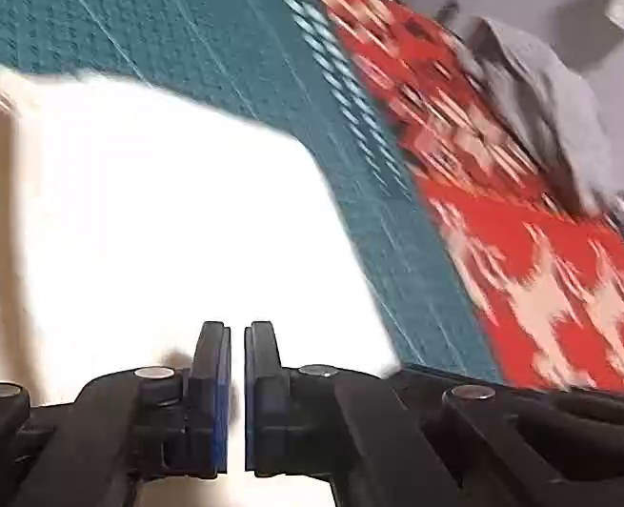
Find the distance between the spot at pixel (210, 401) and the camera. (Unit: mm) Just the number.
110
Who's farther from the camera here, the spot at pixel (557, 121) or the spot at pixel (102, 485)?
spot at pixel (557, 121)
So how far away from us is the spot at pixel (56, 111) in this picture, in mm? Just the number.
186
